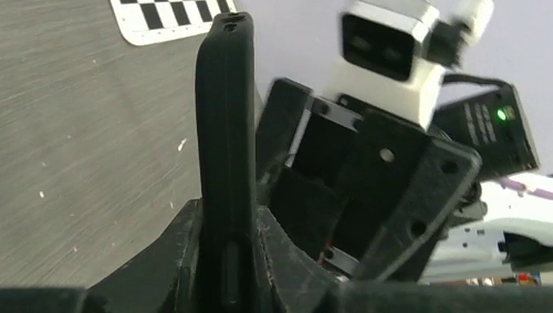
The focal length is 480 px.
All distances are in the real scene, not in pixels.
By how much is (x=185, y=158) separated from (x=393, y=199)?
423 mm

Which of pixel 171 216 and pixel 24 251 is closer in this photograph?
pixel 24 251

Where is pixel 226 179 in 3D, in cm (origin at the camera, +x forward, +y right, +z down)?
(10.5, -1.1, 0.5)

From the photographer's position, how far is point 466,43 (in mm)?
240

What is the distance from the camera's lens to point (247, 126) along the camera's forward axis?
103 mm

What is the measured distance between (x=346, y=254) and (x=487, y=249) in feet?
1.145

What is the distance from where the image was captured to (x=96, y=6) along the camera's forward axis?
54.4 cm

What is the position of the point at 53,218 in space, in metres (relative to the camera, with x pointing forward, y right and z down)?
(0.429, -0.209, 0.058)

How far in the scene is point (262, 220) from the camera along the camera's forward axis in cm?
11.6

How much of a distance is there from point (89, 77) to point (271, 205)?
0.327 m

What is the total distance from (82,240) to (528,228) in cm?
42.5

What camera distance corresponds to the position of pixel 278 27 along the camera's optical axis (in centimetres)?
86.8

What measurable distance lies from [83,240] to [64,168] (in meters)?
0.073

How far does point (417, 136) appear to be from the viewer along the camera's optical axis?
247 mm

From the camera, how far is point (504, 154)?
0.987 feet

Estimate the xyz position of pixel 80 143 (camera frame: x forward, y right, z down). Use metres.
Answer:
(0.477, -0.204, -0.014)

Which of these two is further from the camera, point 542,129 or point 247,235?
point 542,129

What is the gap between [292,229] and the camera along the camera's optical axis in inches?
10.90

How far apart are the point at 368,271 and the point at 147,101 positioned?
0.438 metres

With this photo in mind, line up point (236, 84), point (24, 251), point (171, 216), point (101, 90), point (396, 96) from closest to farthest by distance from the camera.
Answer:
point (236, 84) → point (396, 96) → point (24, 251) → point (101, 90) → point (171, 216)

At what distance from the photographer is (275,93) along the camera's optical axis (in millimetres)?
262

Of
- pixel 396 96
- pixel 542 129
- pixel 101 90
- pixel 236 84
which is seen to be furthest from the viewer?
pixel 542 129
